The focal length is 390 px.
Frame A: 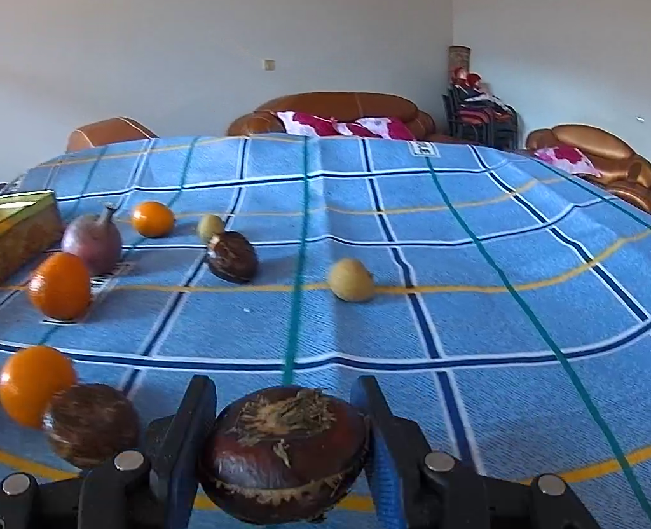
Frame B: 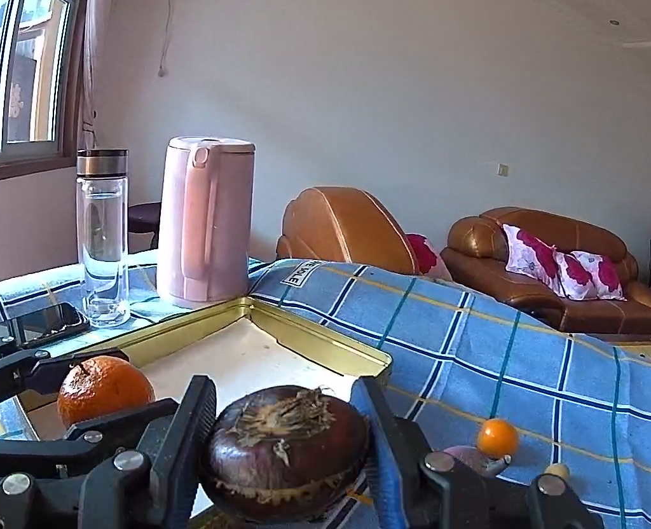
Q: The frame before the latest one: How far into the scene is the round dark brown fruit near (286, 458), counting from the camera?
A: ~3.0 in
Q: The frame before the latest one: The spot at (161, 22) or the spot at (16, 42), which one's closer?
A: the spot at (16, 42)
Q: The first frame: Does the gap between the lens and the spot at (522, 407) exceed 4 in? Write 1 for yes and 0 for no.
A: 1
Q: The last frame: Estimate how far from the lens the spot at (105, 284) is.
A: ~16.2 in
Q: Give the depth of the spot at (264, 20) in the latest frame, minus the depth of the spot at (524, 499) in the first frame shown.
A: 83.8 in
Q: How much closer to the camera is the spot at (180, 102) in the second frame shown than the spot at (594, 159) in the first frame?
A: 18.1 in
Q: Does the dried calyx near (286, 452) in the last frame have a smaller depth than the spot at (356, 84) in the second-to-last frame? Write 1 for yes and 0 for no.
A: 1
